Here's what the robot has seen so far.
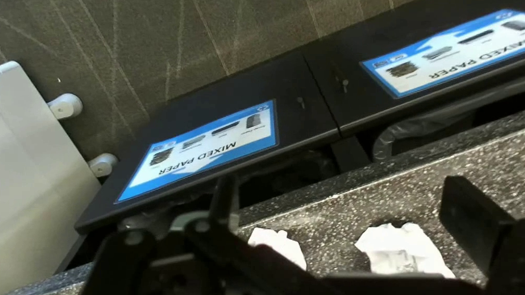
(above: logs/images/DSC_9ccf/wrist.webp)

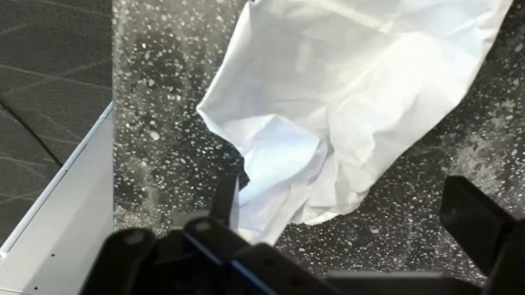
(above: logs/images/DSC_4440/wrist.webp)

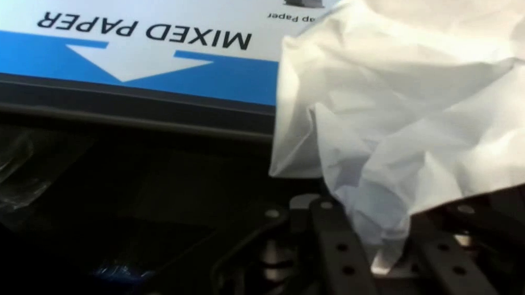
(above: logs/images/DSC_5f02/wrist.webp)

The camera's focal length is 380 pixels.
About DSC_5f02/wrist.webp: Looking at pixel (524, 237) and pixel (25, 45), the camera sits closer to pixel (524, 237).
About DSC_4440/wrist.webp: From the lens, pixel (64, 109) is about 48.4 inches away.
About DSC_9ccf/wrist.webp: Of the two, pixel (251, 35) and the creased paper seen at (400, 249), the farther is pixel (251, 35).
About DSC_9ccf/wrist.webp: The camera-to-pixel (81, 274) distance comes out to 17.8 inches.
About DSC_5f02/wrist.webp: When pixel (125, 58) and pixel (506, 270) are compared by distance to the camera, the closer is pixel (506, 270).
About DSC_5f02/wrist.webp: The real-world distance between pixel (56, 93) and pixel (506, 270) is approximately 9.1 inches.
